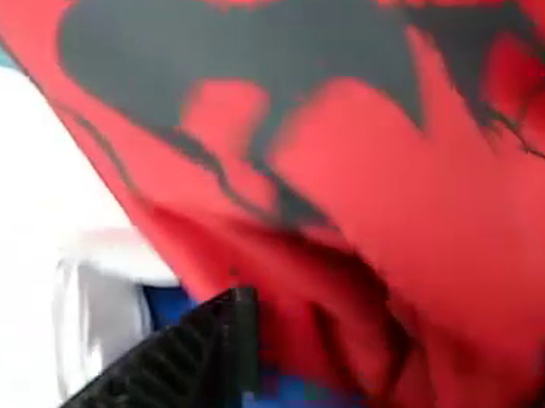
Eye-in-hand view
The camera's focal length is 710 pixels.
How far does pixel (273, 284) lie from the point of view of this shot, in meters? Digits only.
0.135
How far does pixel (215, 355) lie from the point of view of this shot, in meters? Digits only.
0.114
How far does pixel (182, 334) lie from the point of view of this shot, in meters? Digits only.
0.116
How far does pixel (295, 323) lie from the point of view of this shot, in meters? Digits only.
0.135
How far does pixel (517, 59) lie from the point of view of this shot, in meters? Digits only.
0.136
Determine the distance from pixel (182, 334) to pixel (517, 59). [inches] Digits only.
3.2
